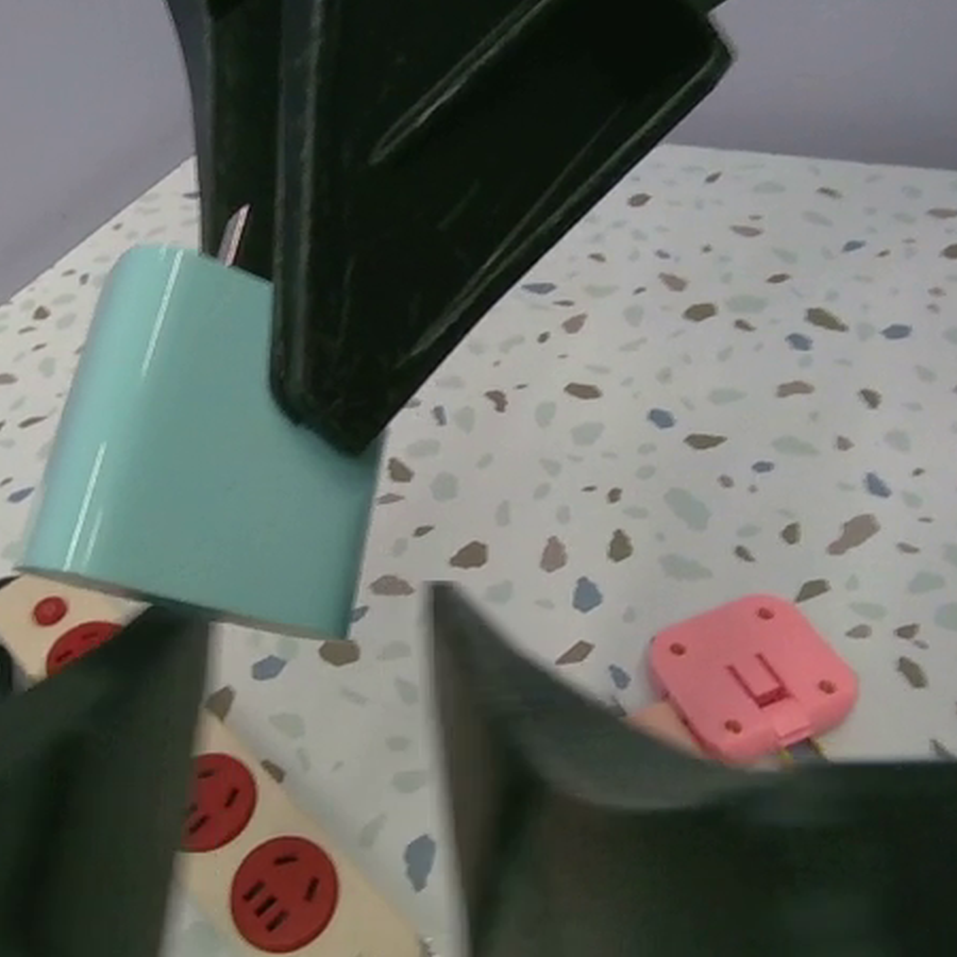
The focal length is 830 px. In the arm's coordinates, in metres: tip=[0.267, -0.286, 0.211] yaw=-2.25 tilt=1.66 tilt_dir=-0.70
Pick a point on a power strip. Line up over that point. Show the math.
Power strip: at (256, 847)
Spot straight below the gripper: (318, 596)
Offset right in the picture ≈ -0.059 m
Offset up in the picture ≈ 0.026 m (measured parallel to the ground, though from here the point appears below the landing spot)
Picture right, in the arm's axes = (cos(yaw), sin(yaw)) = (cos(-2.25), sin(-2.25)) = (-0.628, -0.778)
Picture up, in the arm's axes = (-sin(yaw), cos(yaw)) = (0.778, -0.628)
Move = offset right × picture right + offset up × picture up = -0.059 × (-0.628, -0.778) + 0.026 × (0.778, -0.628) = (0.057, 0.030) m
Target = tip + move = (0.267, -0.286) + (0.057, 0.030) = (0.324, -0.256) m
Length of the move = √(0.057² + 0.030²) = 0.064 m
Lined up already (within 0.02 m)? 0.064 ≥ 0.02, so no
